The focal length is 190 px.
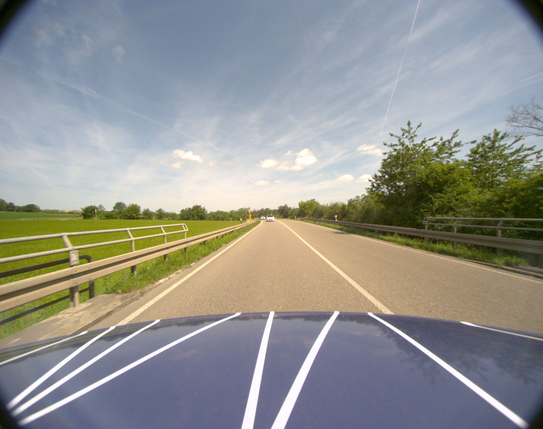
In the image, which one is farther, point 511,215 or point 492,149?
point 492,149

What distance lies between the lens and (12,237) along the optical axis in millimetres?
24348

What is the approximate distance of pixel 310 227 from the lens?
22.0 meters

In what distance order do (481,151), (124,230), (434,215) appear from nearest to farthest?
(434,215)
(481,151)
(124,230)

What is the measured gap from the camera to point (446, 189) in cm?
1021

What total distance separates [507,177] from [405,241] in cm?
871

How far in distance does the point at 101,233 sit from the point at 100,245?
12265mm

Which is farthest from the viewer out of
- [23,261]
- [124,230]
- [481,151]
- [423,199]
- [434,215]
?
[124,230]

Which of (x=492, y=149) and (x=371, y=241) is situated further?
(x=492, y=149)

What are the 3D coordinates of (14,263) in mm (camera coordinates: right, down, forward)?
(-17324, 3128, 12792)

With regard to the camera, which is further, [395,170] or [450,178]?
[395,170]

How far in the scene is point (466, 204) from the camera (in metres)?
9.70

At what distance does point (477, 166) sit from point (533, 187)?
8.54 metres

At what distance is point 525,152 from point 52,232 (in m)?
53.5

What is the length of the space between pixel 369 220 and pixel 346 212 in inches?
274

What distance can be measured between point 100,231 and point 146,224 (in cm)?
1994

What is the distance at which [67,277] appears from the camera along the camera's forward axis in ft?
9.92

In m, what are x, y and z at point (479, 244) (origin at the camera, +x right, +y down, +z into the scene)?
(6.54, 0.89, 6.04)

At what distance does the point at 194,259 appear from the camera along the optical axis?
23.5ft

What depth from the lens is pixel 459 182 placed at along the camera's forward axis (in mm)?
10046

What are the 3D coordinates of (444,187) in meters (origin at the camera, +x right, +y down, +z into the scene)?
(9.37, -1.60, 10.39)

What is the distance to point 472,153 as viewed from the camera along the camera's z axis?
12742 mm

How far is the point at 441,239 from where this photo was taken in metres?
7.40
